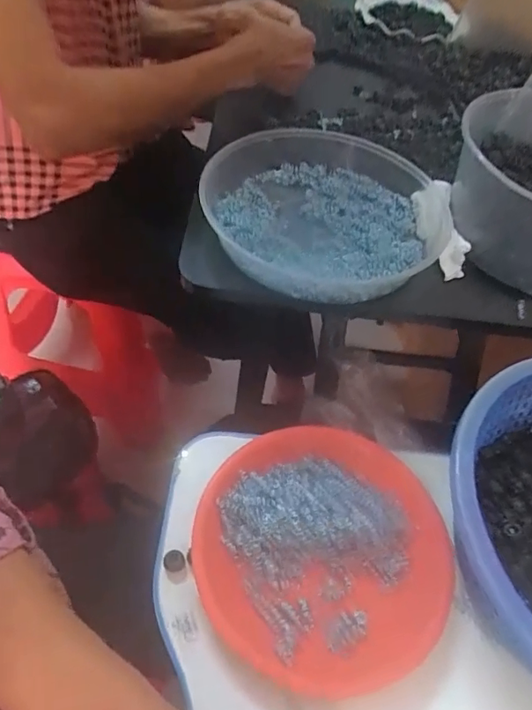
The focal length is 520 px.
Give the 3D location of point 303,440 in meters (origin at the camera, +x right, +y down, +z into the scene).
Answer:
(0.033, 0.074, 0.452)

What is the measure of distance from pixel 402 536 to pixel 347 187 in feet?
1.169

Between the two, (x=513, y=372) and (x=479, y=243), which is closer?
(x=513, y=372)

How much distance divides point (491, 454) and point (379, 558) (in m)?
0.136

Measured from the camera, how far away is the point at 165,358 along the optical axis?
1.079 m

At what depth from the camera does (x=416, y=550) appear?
41.3 cm

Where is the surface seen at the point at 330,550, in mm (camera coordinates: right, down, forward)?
(51, 152, 405)

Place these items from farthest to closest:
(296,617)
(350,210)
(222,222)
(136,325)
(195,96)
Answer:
(136,325) > (195,96) > (350,210) > (222,222) > (296,617)

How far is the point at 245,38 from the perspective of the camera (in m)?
0.593

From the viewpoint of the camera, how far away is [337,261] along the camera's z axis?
0.462 m

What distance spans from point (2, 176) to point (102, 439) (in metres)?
0.593

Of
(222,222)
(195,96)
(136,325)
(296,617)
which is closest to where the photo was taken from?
(296,617)

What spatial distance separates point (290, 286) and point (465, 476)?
0.201 m

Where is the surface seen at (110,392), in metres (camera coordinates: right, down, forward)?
(-0.325, 0.078, 1.082)

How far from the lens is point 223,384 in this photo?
1.172 metres

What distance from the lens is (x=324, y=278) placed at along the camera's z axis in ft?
1.430

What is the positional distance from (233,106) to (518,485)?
0.528 meters

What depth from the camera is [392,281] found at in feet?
1.436

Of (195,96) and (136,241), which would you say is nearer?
(195,96)

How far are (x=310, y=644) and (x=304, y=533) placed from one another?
0.075 m

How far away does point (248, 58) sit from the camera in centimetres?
59.2

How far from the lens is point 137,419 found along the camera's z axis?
3.670 ft

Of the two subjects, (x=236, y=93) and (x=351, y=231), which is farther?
(x=236, y=93)
